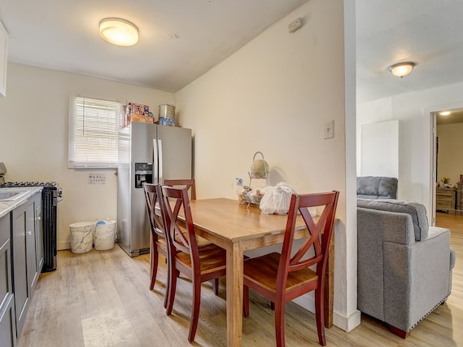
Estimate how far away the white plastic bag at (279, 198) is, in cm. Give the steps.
Edges: (263, 192), (295, 192)
Real size ≈ 24.1 cm
Apparent size = 295 − 263 = 32 px
Focal length ≈ 250 px
Depth = focal length × real size ÷ apparent size = 250 × 24.1 ÷ 32 = 188.3 cm
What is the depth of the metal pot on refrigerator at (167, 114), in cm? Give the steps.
Edges: (167, 103), (167, 122)
Real size ≈ 27.3 cm
Apparent size = 122 − 103 = 19 px
Depth = focal length × real size ÷ apparent size = 250 × 27.3 ÷ 19 = 359.2 cm
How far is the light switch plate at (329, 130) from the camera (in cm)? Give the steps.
Edges: (329, 121), (329, 139)
Real size ≈ 13.0 cm
Apparent size = 139 − 121 = 18 px
Depth = focal length × real size ÷ apparent size = 250 × 13.0 ÷ 18 = 180.6 cm
